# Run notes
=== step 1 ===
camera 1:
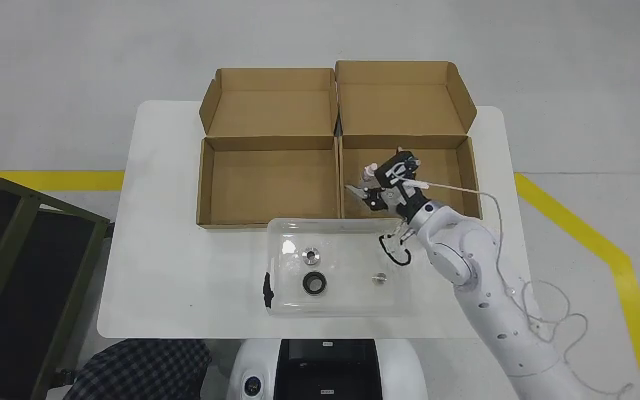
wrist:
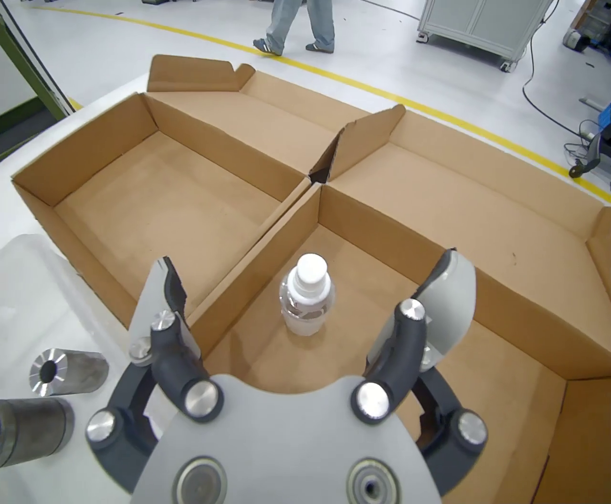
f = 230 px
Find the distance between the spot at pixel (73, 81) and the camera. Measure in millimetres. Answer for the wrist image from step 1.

1790 millimetres

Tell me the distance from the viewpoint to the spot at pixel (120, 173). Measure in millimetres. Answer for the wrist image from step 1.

340 millimetres

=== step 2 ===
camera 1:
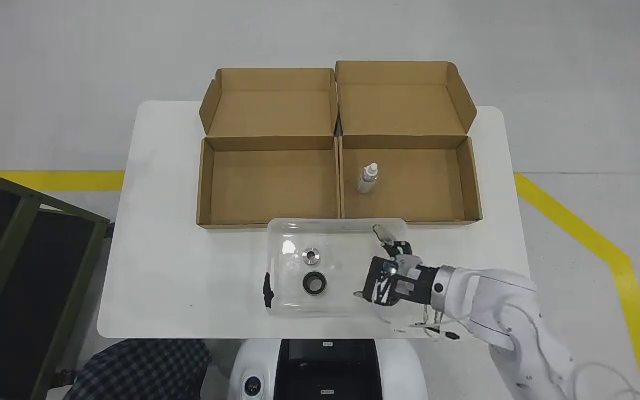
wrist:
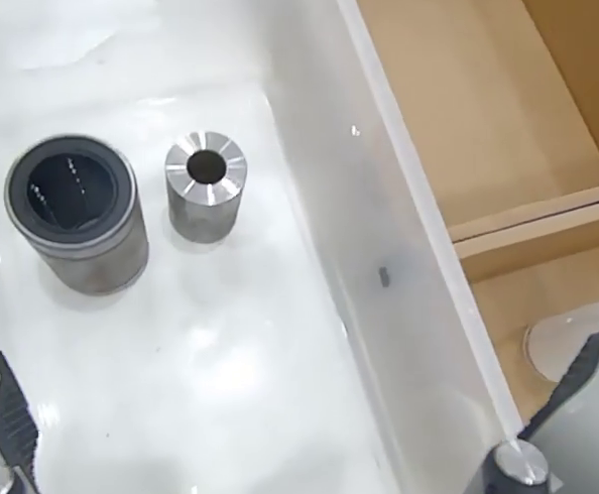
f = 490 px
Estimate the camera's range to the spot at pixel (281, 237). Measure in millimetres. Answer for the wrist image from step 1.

222 millimetres

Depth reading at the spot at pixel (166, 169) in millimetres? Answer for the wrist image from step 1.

341 millimetres

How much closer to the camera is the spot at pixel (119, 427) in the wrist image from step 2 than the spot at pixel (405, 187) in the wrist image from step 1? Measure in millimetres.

36 millimetres

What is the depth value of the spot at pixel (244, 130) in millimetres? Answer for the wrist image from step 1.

292 millimetres

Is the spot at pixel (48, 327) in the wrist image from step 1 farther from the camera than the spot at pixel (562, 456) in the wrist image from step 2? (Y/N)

Y

